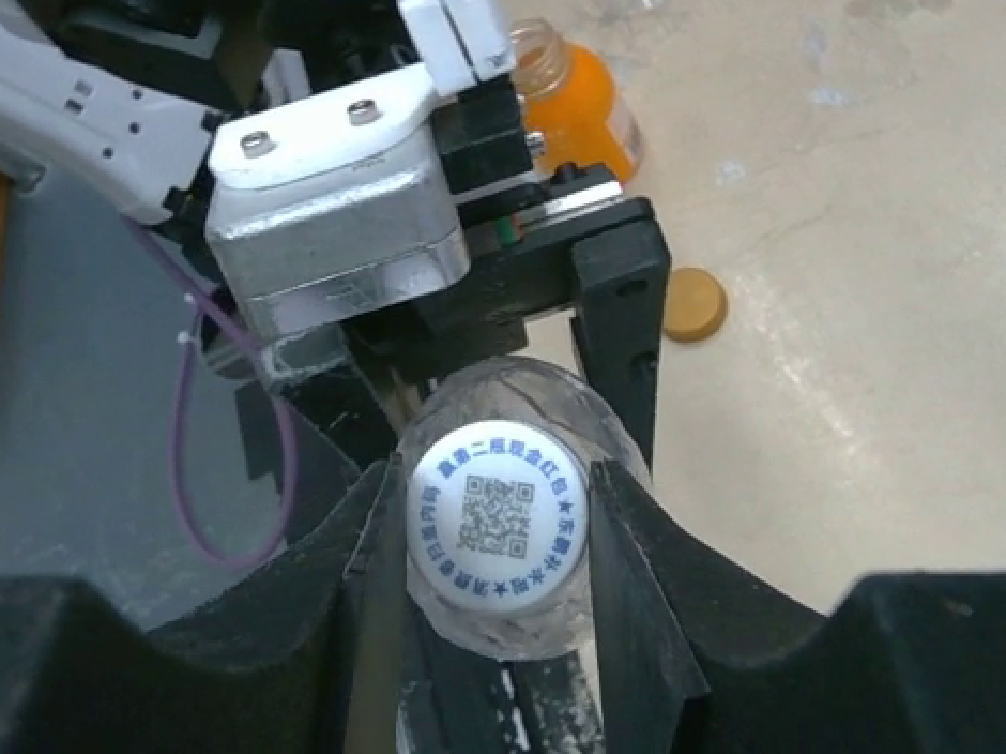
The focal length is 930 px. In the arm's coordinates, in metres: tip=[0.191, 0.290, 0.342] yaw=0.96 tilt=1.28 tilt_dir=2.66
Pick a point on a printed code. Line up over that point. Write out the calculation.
Printed code: pixel (495, 508)
Going straight down, the gripper lands at: (500, 482)
Error right in the image ≈ 0.000 m
Error up in the image ≈ -0.005 m
Image right, in the arm's axes = (cos(yaw), sin(yaw)) = (cos(0.96), sin(0.96)) = (0.574, 0.819)
Image up, in the arm's axes = (-sin(yaw), cos(yaw)) = (-0.819, 0.574)
Move = error right * image right + error up * image up = 0.000 * (0.574, 0.819) + (-0.005) * (-0.819, 0.574) = (0.004, -0.003) m
New position = tip + move = (0.191, 0.290) + (0.004, -0.003) = (0.195, 0.287) m
Length of the move = sqrt(0.004^2 + (-0.003)^2) = 0.005 m
Lined up before the move (within 0.02 m)? 0.005 < 0.02, so yes
